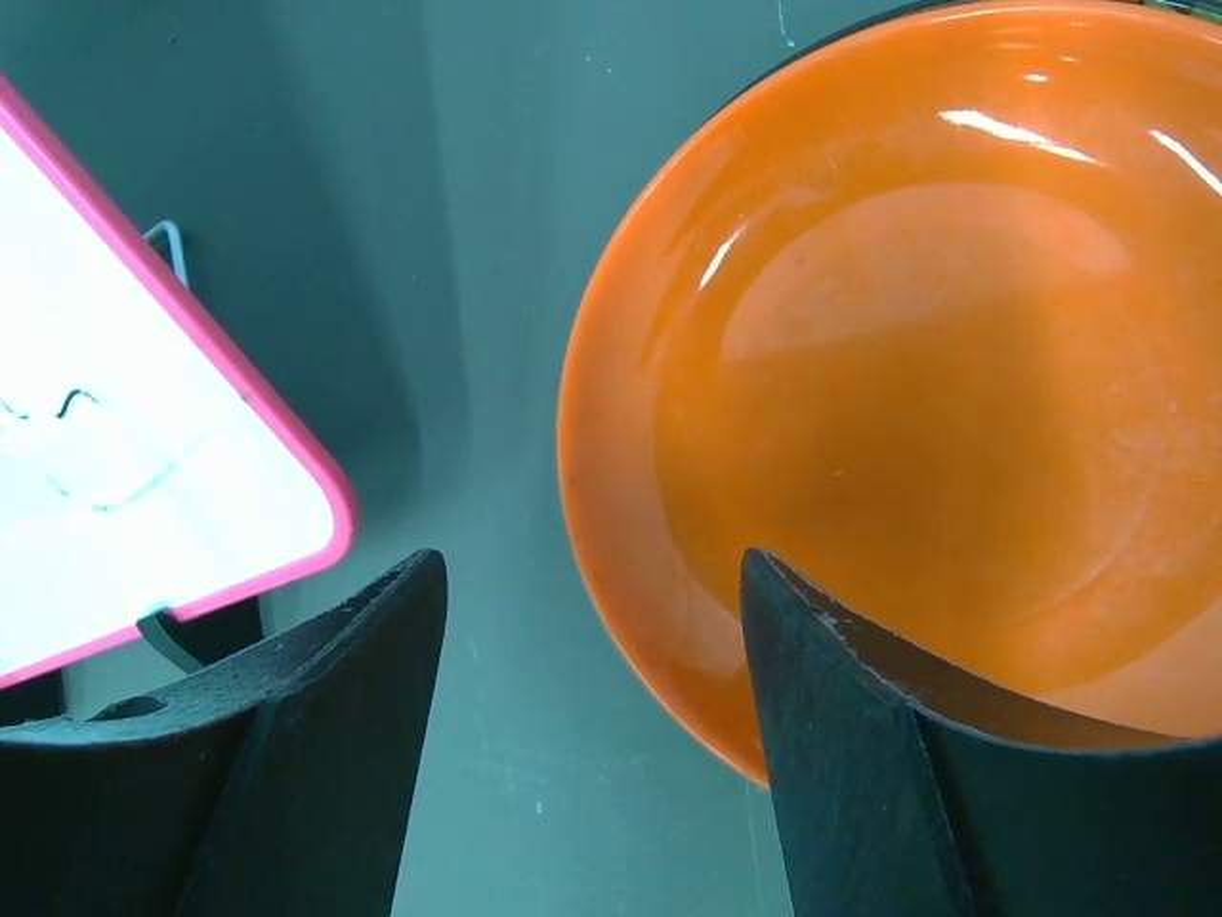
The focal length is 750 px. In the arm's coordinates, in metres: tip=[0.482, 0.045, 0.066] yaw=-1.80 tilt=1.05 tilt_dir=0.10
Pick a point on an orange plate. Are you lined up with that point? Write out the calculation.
Orange plate: pixel (898, 342)
Spot straight below the gripper: (637, 562)
Gap right in the picture ≈ 0.054 m
Gap up in the picture ≈ 0.045 m
Picture right, in the arm's axes = (cos(yaw), sin(yaw)) = (cos(-1.80), sin(-1.80)) = (-0.227, -0.974)
Picture up, in the arm's axes = (-sin(yaw), cos(yaw)) = (0.974, -0.227)
Move = gap right × picture right + gap up × picture up = 0.054 × (-0.227, -0.974) + 0.045 × (0.974, -0.227) = (0.032, -0.063) m
Target = tip + move = (0.482, 0.045) + (0.032, -0.063) = (0.514, -0.018) m
Distance to move = √(0.032² + (-0.063)²) = 0.071 m
Lined up (within 0.02 m)? 0.071 ≥ 0.02, so no
